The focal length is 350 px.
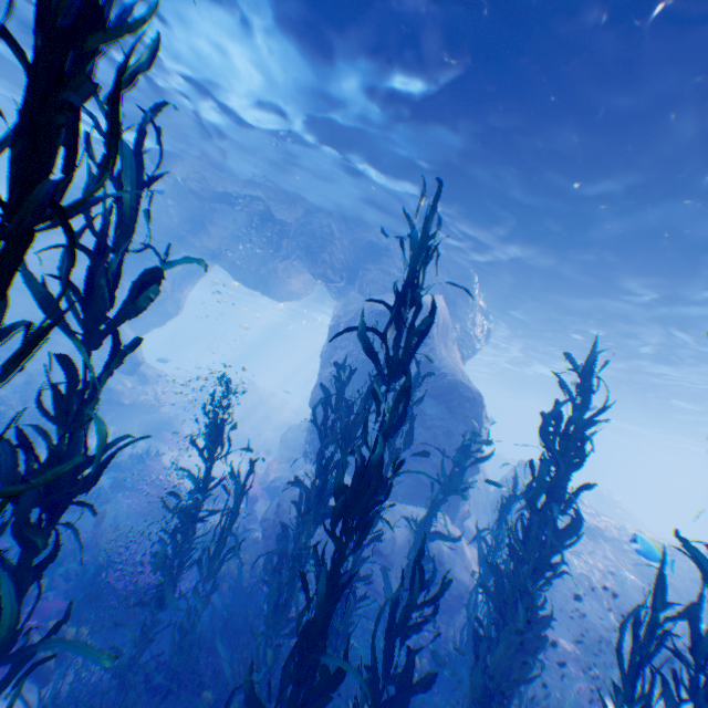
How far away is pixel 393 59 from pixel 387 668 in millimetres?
10253

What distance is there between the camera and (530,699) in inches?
262

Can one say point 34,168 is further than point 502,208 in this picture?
No

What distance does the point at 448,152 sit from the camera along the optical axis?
9.28m

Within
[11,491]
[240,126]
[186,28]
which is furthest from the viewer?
[240,126]

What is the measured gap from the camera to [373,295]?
47.9 feet

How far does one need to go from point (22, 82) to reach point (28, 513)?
704 inches

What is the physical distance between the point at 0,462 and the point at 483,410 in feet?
34.8

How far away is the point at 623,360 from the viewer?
20688mm

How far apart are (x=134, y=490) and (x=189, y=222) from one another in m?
11.5

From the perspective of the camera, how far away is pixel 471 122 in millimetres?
8133

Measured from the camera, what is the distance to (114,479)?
13.3m

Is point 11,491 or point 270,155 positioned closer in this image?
point 11,491

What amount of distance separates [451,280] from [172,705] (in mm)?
15287

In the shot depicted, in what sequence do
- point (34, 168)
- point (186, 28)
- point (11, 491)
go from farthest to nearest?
point (186, 28) > point (34, 168) > point (11, 491)

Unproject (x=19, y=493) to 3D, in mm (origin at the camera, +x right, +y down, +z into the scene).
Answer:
(-1327, 555, 1404)

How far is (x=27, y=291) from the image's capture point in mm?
17578

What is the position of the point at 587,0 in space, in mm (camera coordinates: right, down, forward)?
(3519, -5316, 5324)

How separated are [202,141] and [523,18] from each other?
11016mm

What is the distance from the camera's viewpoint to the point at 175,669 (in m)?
6.18

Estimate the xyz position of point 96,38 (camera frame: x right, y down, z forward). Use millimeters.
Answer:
(-1217, -1494, 1675)

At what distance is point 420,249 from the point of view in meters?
4.40
